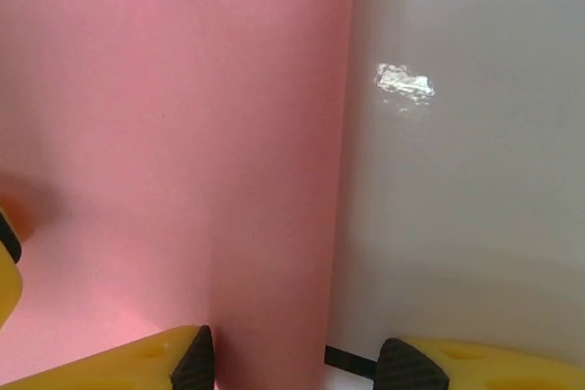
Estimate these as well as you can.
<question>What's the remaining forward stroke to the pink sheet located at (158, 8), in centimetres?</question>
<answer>Roughly 1.7 cm.</answer>
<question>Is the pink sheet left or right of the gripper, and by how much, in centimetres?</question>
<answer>From here, 2.5 cm left.</answer>
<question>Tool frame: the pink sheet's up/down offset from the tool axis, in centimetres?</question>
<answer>About 6.0 cm up.</answer>
